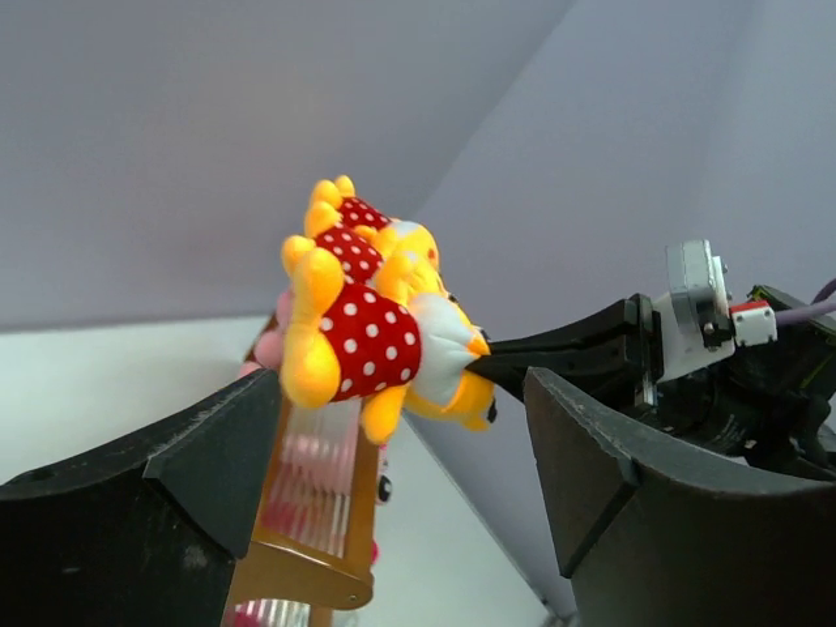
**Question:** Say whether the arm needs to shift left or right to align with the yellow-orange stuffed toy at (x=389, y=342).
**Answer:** left

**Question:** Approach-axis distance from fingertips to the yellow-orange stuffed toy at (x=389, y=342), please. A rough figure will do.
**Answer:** I'd say 12cm.

